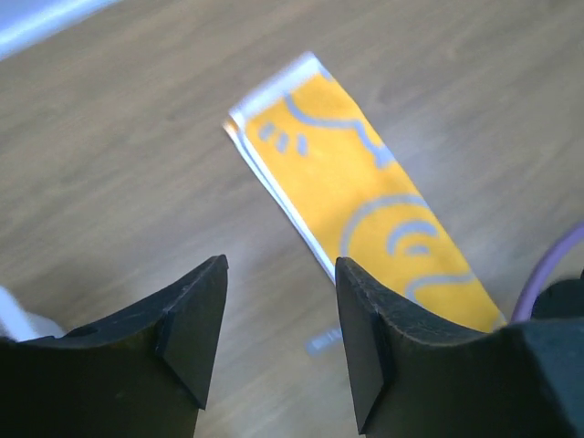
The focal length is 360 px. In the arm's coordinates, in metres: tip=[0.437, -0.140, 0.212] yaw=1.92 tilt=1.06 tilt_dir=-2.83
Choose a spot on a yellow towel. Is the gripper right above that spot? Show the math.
Yellow towel: pixel (307, 140)
Where the gripper would land: (274, 275)
Error right in the image ≈ 0.032 m
Error up in the image ≈ 0.134 m
Image right, in the arm's axes = (cos(yaw), sin(yaw)) = (cos(1.92), sin(1.92)) = (-0.342, 0.940)
Image up, in the arm's axes = (-sin(yaw), cos(yaw)) = (-0.940, -0.342)
Move = error right × image right + error up × image up = 0.032 × (-0.342, 0.940) + 0.134 × (-0.940, -0.342) = (-0.137, -0.016) m
Goal = tip + move = (0.437, -0.140) + (-0.137, -0.016) = (0.300, -0.156) m
Length of the move = √((-0.137)² + (-0.016)²) = 0.138 m
Lined up (within 0.02 m)? 0.138 ≥ 0.02, so no
